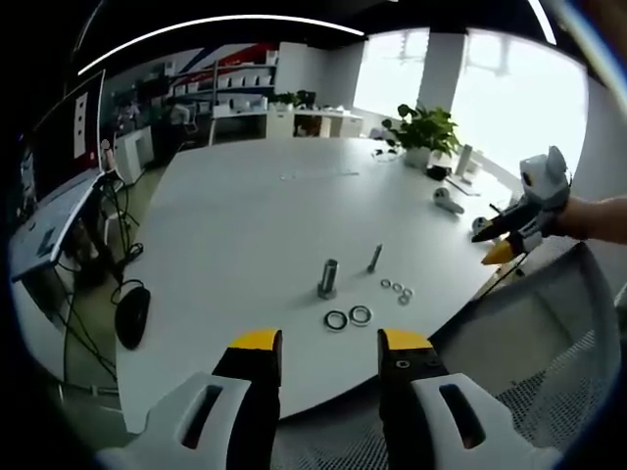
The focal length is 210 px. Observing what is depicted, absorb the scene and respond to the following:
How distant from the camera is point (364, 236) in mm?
445

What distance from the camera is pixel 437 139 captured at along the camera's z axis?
2.684 ft

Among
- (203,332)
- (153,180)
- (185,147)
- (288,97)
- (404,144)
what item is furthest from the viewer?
(185,147)

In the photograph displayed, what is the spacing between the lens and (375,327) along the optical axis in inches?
11.01

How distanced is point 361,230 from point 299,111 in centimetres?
302.1

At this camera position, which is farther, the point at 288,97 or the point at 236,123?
the point at 236,123

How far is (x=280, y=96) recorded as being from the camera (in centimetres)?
268.6

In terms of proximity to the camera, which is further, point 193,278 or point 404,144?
point 404,144

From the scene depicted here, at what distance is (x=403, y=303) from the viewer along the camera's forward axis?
0.319m

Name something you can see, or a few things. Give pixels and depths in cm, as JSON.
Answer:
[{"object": "table", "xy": [245, 206], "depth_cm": 48.2}]

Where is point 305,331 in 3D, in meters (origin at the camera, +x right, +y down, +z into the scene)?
(-0.030, 0.127, 0.264)

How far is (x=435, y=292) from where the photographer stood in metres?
0.342

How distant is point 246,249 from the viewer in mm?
370

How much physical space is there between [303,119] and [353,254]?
3804 mm

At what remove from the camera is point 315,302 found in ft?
1.000

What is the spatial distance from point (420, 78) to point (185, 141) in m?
4.260

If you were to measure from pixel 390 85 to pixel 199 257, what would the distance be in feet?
12.753

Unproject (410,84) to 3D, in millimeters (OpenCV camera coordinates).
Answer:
(1358, -2491, 2460)
